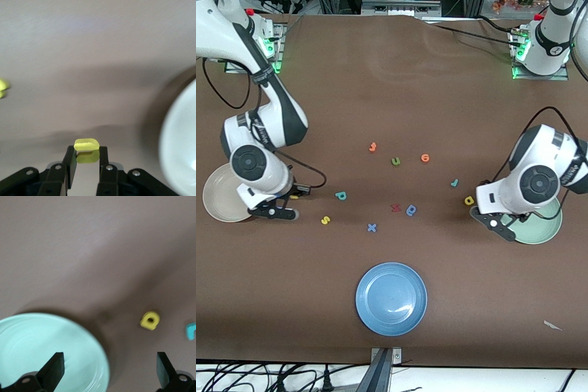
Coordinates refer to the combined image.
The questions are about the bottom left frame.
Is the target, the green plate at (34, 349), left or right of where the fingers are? left
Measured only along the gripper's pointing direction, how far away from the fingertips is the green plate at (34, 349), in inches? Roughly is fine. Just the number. 3
